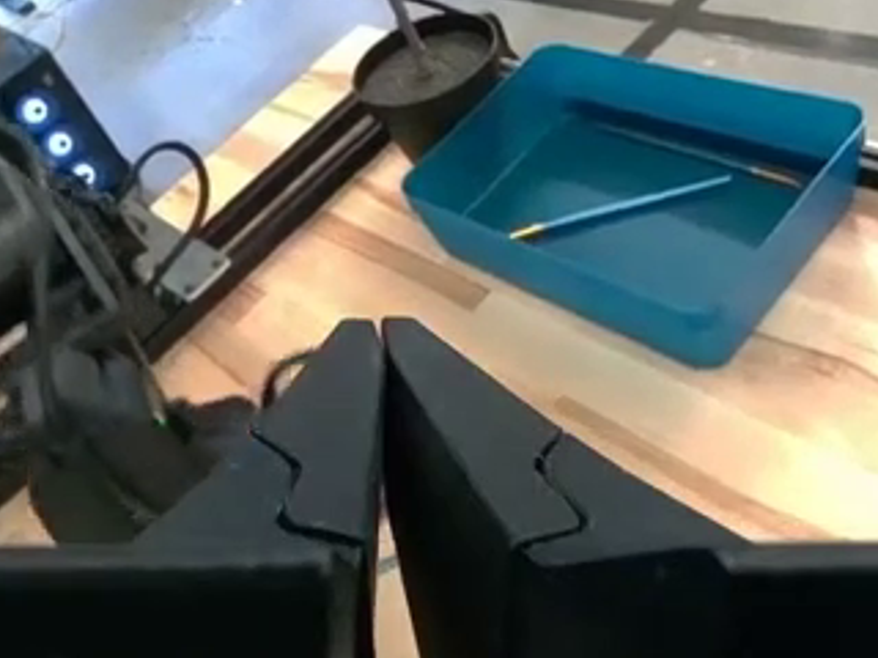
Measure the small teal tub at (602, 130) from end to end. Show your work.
True span ≈ 25.6 cm
Opposite edges: (484, 105), (809, 251)
Span in the image = √((809 - 484)² + (251 - 105)²) = 356 px
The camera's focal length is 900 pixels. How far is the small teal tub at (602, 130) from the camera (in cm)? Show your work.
Depth = focal length × true span / span in the image = 900 × 25.6 / 356 = 64.7 cm
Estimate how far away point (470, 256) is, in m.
0.655
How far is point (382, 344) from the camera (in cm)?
9.6
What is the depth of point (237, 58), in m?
2.983
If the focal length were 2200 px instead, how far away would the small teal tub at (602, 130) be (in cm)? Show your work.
Depth = focal length × true span / span in the image = 2200 × 25.6 / 356 = 158.2 cm
